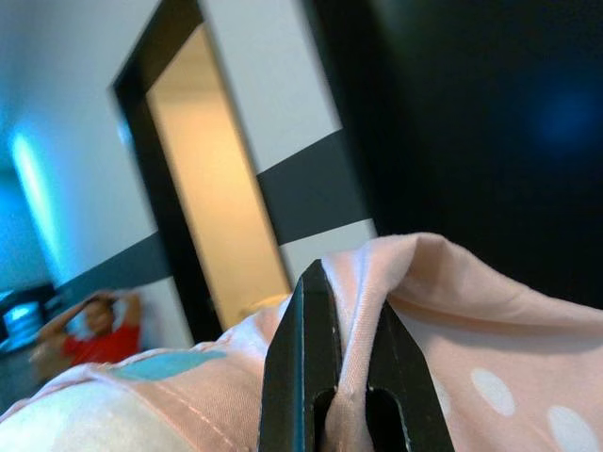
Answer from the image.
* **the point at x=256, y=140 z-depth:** 111 cm
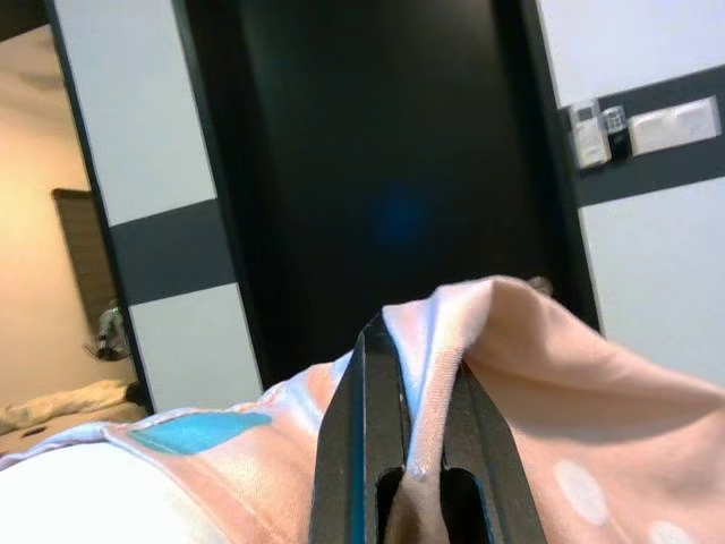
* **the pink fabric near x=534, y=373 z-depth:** 11 cm
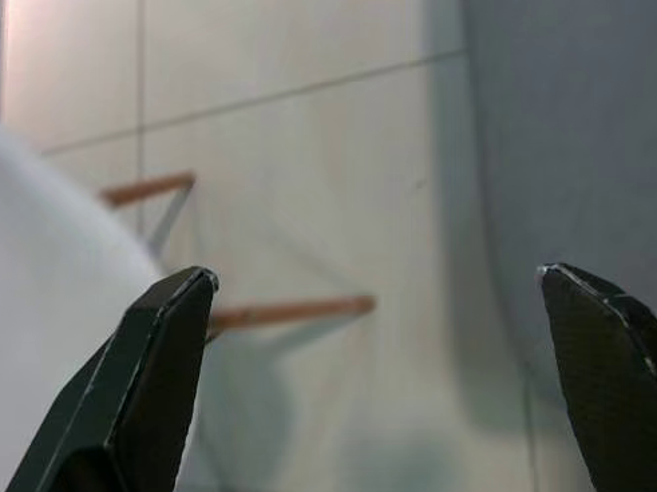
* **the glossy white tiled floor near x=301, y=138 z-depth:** 89 cm
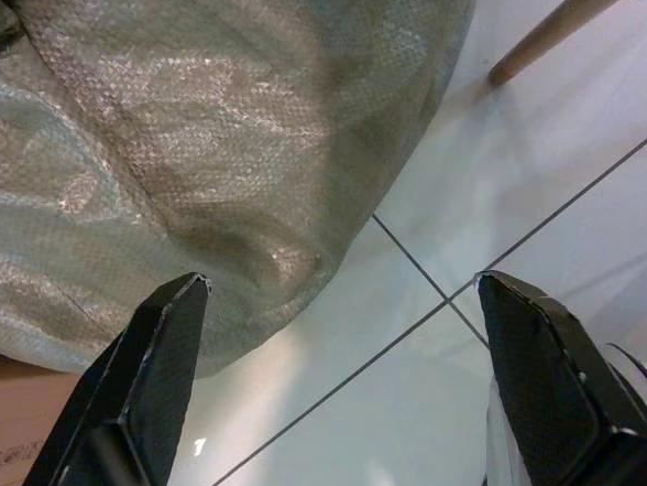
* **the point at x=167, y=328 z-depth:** 8 cm
